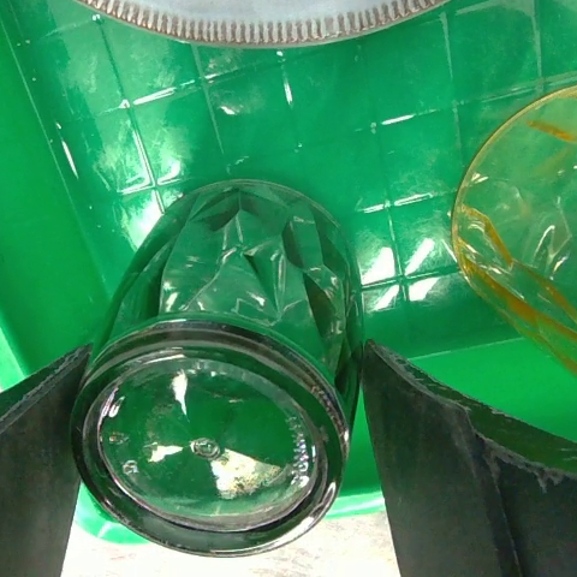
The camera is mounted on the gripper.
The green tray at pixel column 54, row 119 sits 100 millimeters from the gripper's fingertips.
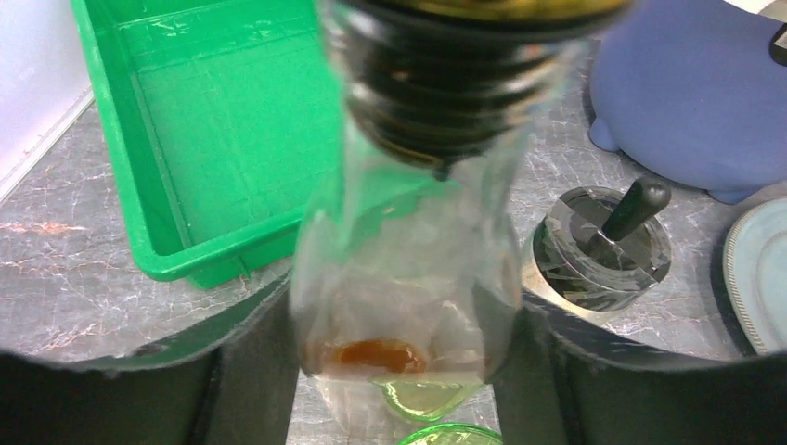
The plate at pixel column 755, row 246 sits 330 millimeters from the gripper's fingertips.
